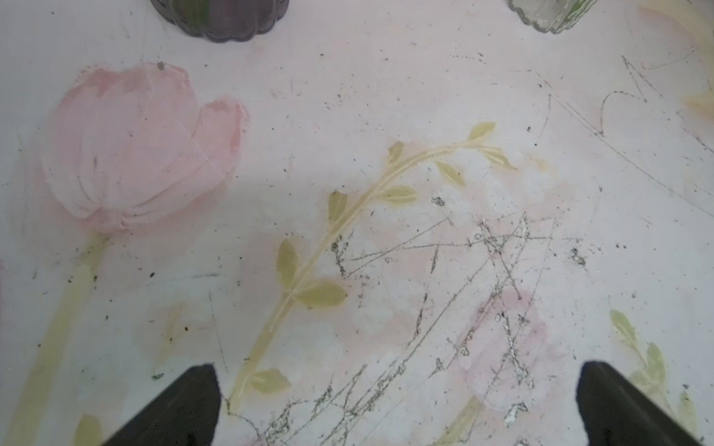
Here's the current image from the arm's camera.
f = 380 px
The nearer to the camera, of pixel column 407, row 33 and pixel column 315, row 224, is pixel column 315, row 224.
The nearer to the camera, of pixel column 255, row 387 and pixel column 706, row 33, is pixel column 255, row 387.
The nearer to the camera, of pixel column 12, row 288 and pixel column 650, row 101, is pixel column 12, row 288.
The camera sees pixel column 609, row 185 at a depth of 292 mm.
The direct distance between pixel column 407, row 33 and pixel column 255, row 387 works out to 258 mm.
